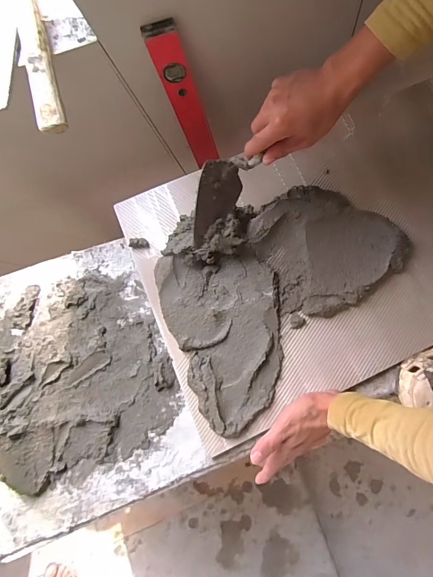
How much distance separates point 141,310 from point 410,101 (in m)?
0.56

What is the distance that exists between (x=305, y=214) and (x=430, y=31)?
0.916ft

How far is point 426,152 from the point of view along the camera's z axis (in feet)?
1.76

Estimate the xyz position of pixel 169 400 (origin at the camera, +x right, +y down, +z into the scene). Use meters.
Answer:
(-0.061, 0.151, 0.569)

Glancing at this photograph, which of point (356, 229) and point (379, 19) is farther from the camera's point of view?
point (356, 229)

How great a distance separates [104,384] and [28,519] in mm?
190

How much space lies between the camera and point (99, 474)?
22.69 inches

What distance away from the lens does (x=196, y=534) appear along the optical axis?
134.6 cm

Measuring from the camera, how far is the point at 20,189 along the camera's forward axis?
842mm

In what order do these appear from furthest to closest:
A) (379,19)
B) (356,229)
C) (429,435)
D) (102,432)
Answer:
(102,432) → (356,229) → (429,435) → (379,19)

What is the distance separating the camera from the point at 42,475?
0.58 meters

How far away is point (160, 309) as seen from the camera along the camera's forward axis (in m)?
0.56

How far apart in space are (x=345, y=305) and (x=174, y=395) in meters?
0.28

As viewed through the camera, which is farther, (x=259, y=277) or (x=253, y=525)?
(x=253, y=525)

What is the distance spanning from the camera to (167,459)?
56.3 cm

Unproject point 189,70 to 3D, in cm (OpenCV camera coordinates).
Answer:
(-4.2, -34.0, 52.3)

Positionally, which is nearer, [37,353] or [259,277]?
[259,277]

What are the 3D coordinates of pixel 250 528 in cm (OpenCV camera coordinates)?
(12.5, 75.1, 131.7)

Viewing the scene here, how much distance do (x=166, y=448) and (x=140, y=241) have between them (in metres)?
0.30

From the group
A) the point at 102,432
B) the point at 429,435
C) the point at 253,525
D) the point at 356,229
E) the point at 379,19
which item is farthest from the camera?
the point at 253,525

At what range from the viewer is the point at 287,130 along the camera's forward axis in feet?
1.28

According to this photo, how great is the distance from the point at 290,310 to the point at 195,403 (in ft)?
0.60

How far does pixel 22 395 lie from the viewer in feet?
1.97
